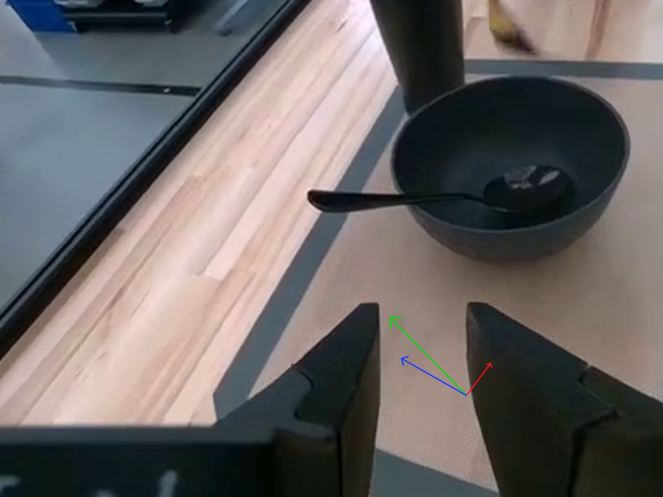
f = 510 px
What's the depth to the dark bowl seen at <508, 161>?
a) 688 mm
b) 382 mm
b) 382 mm

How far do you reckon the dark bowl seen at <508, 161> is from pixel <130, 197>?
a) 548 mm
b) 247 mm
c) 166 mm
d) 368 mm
d) 368 mm

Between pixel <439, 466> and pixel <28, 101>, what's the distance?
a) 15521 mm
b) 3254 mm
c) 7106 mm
b) 3254 mm

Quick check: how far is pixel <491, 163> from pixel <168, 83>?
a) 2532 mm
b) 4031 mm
a) 2532 mm

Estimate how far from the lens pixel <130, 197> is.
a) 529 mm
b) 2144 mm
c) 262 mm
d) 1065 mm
a) 529 mm

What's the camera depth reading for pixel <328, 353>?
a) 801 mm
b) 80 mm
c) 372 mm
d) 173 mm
b) 80 mm

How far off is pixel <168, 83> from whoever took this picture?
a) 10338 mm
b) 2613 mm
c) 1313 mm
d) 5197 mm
b) 2613 mm

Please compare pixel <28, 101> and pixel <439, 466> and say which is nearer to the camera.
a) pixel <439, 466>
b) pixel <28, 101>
a) pixel <439, 466>

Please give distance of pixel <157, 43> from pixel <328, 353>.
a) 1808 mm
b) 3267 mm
b) 3267 mm

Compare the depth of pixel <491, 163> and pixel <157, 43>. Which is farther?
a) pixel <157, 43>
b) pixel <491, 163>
a) pixel <157, 43>

